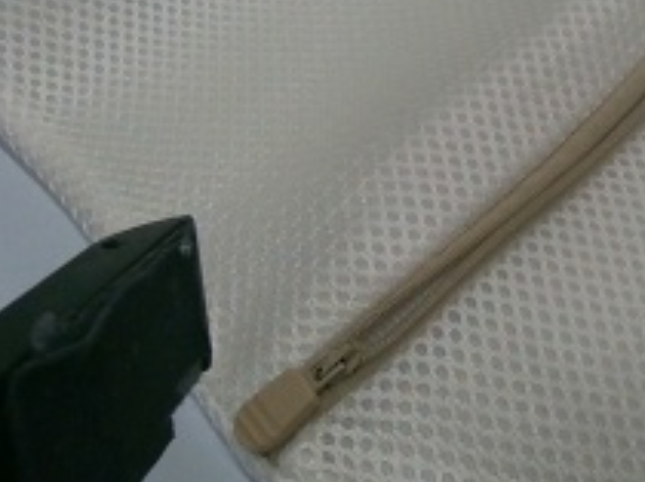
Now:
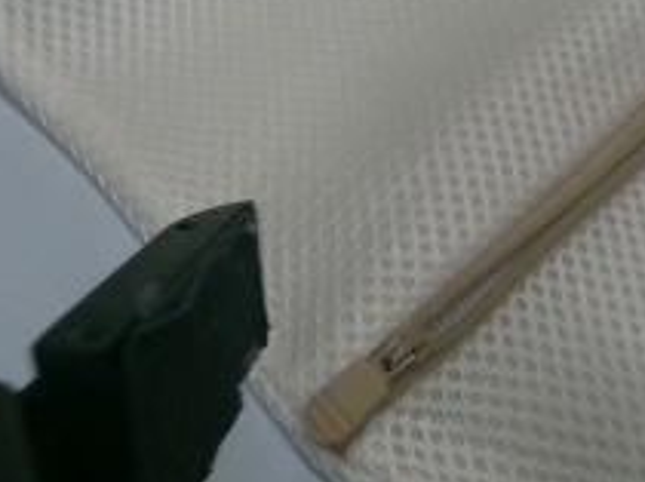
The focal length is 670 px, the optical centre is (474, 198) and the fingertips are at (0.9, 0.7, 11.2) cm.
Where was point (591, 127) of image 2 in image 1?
[528, 146]
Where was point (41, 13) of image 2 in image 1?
[30, 65]
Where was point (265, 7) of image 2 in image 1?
[234, 51]
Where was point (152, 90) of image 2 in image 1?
[126, 130]
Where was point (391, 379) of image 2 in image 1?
[321, 388]
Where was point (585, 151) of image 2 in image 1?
[522, 170]
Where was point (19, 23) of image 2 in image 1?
[10, 74]
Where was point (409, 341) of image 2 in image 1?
[339, 352]
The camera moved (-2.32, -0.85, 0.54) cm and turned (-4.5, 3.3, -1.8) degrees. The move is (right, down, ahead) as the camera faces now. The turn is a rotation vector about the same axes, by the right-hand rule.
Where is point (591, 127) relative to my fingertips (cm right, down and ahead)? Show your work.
In image 1: (528, 146)
Lens distortion: small
Without the rotation = (528, 146) rotated by (4.5, -3.3, 1.8) degrees = (492, 94)
Parallax in x = 492 - 591 = -99 px
Pixels from centre = 492 - 474 = 18 px
Depth = (focal length * move right - pixels from centre * move ahead) / parallax = (670 * (-2.32) - 18 * 0.54) / (-99) = (-1554.4 - 9.72) / (-99) = -1564.12 / (-99) = 15.8 cm
Right of the camera = (x - centre x) * depth / focal length = (591 - 474) * 15.8 / 670 = 2.8 cm
Down from the camera = (y - centre y) * depth / focal length = (127 - 198) * 15.8 / 670 = -1.7 cm
From the fingertips = (right, down, depth) - fingertips = (2.8, -1.7, 15.8) - (0.9, 0.7, 11.2) = (1.9, -2.4, 4.6) cm
Between the fingers? no
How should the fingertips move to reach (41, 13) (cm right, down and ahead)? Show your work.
In image 1: (30, 65)
Lens distortion: small
Without the rotation = (30, 65) rotated by (4.5, -3.3, 1.8) degrees = (-32, -13)
Parallax in x = -32 - 41 = -73 px
Pixels from centre = -32 - 474 = -506 px
Depth = (focal length * move right - pixels from centre * move ahead) / parallax = (670 * (-2.32) - (-506) * 0.54) / (-73) = (-1554.4 - (-273.24)) / (-73) = -1281.16 / (-73) = 17.6 cm
Right of the camera = (x - centre x) * depth / focal length = (41 - 474) * 17.6 / 670 = -11.4 cm
Down from the camera = (y - centre y) * depth / focal length = (13 - 198) * 17.6 / 670 = -4.9 cm
From the fingertips = (right, down, depth) - fingertips = (-11.4, -4.9, 17.6) - (0.9, 0.7, 11.2) = (-12.3, -5.6, 6.4) cm
Between the fingers? no
